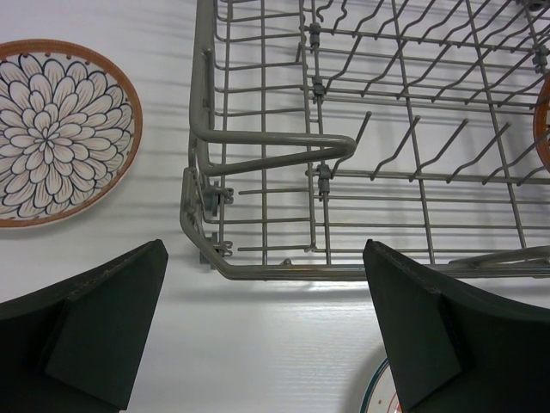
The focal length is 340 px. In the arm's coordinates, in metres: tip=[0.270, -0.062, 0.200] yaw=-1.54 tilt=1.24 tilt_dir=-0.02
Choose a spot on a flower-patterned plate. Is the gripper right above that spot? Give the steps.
Flower-patterned plate: at (71, 118)
Going straight down, the gripper lands at: (252, 272)
Error right in the picture ≈ -0.189 m
Error up in the picture ≈ 0.183 m
Picture right, in the arm's axes = (cos(yaw), sin(yaw)) = (cos(-1.54), sin(-1.54)) = (0.031, -1.000)
Picture up, in the arm's axes = (-sin(yaw), cos(yaw)) = (1.000, 0.031)
Move = error right × picture right + error up × picture up = -0.189 × (0.031, -1.000) + 0.183 × (1.000, 0.031) = (0.177, 0.195) m
Target = tip + move = (0.270, -0.062) + (0.177, 0.195) = (0.447, 0.133) m
Distance to move = √(0.177² + 0.195²) = 0.263 m
Lined up (within 0.02 m)? 0.263 ≥ 0.02, so no
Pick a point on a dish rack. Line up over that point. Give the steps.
Dish rack: at (352, 120)
Going straight down, the gripper lands at: (252, 272)
Error right in the picture ≈ 0.125 m
Error up in the picture ≈ 0.203 m
Picture right, in the arm's axes = (cos(yaw), sin(yaw)) = (cos(-1.54), sin(-1.54)) = (0.031, -1.000)
Picture up, in the arm's axes = (-sin(yaw), cos(yaw)) = (1.000, 0.031)
Move = error right × picture right + error up × picture up = 0.125 × (0.031, -1.000) + 0.203 × (1.000, 0.031) = (0.207, -0.119) m
Target = tip + move = (0.270, -0.062) + (0.207, -0.119) = (0.477, -0.181) m
Distance to move = √(0.207² + (-0.119)²) = 0.239 m
Lined up before the move (within 0.02 m)? 0.239 ≥ 0.02, so no
